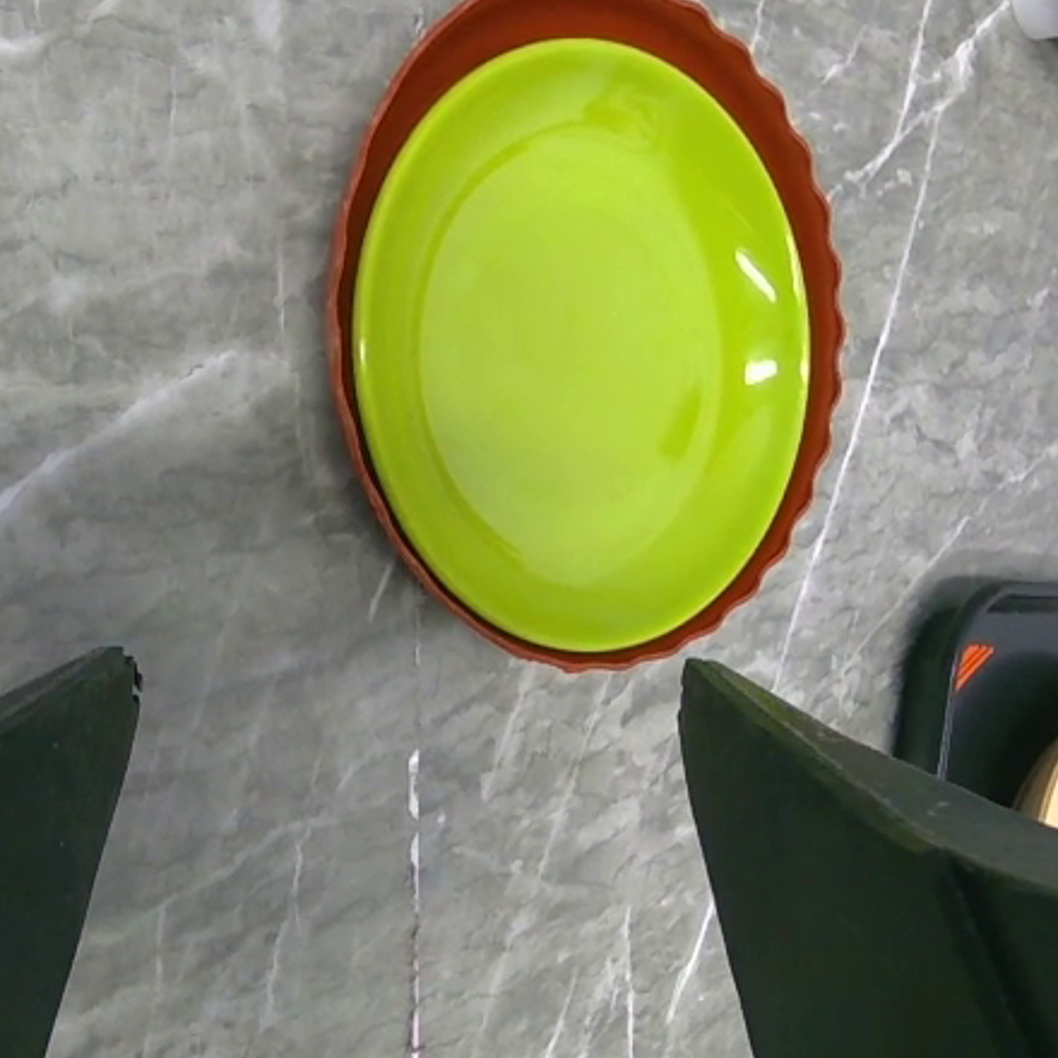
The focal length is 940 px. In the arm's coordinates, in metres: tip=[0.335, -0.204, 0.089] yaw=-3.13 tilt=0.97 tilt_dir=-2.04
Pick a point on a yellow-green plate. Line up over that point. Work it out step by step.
Yellow-green plate: at (580, 342)
Spot straight below the gripper: (231, 622)
Offset right in the image ~ 0.093 m
Offset up in the image ~ 0.070 m
Image right, in the arm's axes = (cos(yaw), sin(yaw)) = (cos(-3.13), sin(-3.13)) = (-1.000, -0.012)
Image up, in the arm's axes = (-sin(yaw), cos(yaw)) = (0.012, -1.000)
Move = offset right * image right + offset up * image up = 0.093 * (-1.000, -0.012) + 0.070 * (0.012, -1.000) = (-0.092, -0.071) m
Target = tip + move = (0.335, -0.204) + (-0.092, -0.071) = (0.243, -0.275) m
Length of the move = sqrt((-0.092)**2 + (-0.071)**2) = 0.116 m
Already lined up (within 0.02 m)? 0.116 >= 0.02, so no
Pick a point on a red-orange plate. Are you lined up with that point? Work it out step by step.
Red-orange plate: at (345, 342)
Spot straight below the gripper: (231, 622)
Offset right in the image ~ 0.019 m
Offset up in the image ~ 0.061 m
Image right, in the arm's axes = (cos(yaw), sin(yaw)) = (cos(-3.13), sin(-3.13)) = (-1.000, -0.012)
Image up, in the arm's axes = (-sin(yaw), cos(yaw)) = (0.012, -1.000)
Move = offset right * image right + offset up * image up = 0.019 * (-1.000, -0.012) + 0.061 * (0.012, -1.000) = (-0.018, -0.061) m
Target = tip + move = (0.335, -0.204) + (-0.018, -0.061) = (0.317, -0.265) m
Length of the move = sqrt((-0.018)**2 + (-0.061)**2) = 0.064 m
Lined up (within 0.02 m)? 0.064 >= 0.02, so no
